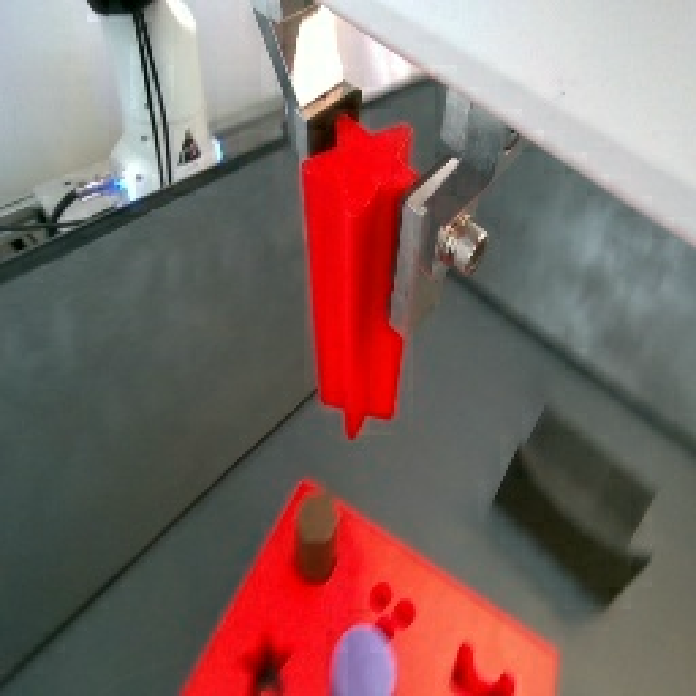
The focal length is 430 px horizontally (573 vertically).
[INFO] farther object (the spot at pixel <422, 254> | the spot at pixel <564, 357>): spot at pixel <564, 357>
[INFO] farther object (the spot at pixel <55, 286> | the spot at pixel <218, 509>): spot at pixel <218, 509>
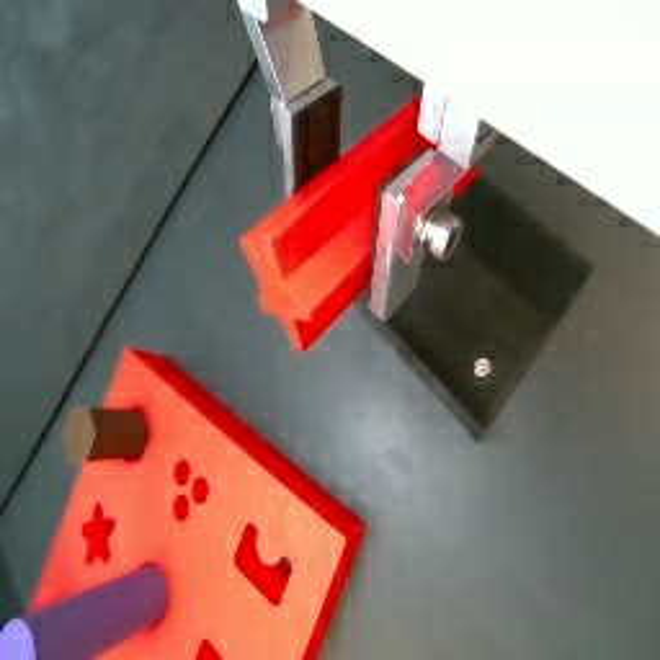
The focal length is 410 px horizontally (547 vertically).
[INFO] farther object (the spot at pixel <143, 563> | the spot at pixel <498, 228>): spot at pixel <143, 563>
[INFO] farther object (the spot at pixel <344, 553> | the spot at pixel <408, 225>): spot at pixel <344, 553>
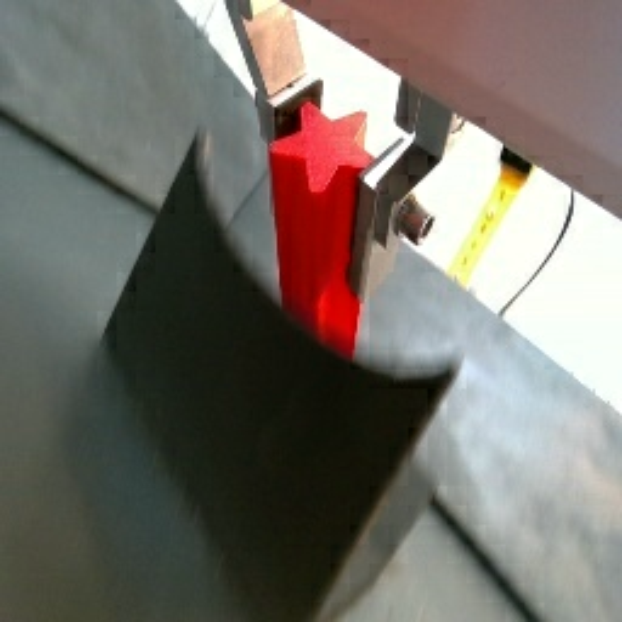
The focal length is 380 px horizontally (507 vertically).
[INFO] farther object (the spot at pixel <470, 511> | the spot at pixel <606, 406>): spot at pixel <606, 406>
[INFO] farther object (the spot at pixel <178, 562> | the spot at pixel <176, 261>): spot at pixel <176, 261>
